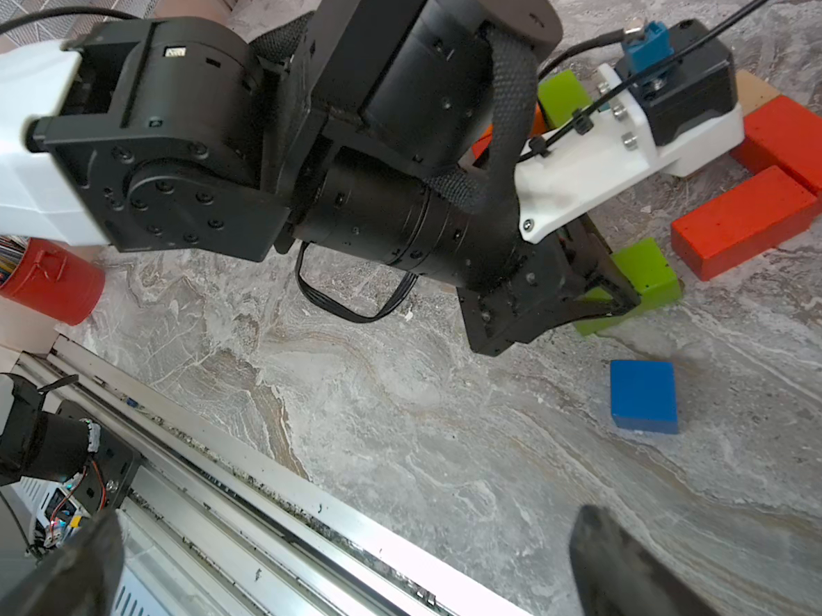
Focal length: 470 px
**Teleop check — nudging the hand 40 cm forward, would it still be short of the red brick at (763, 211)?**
No.

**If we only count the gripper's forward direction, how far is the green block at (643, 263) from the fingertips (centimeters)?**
The forward offset of the green block at (643, 263) from the gripper's fingertips along the gripper's pointing direction is 19.3 cm.

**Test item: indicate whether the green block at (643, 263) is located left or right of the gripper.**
Horizontally, the green block at (643, 263) is offset from the gripper to the right.

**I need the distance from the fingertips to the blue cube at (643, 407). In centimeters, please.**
Measured at the fingertips, my distance to the blue cube at (643, 407) is 22.5 cm.

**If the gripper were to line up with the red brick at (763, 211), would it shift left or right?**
Aligning the TCP with the red brick at (763, 211) requires a shift to the right.

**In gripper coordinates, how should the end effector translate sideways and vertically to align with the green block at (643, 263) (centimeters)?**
Aligning the claw with the green block at (643, 263) in gripper coordinates takes 17.5 cm right and 3.4 cm down.

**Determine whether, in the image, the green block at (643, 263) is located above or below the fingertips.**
In the image, the green block at (643, 263) is above the fingertips.

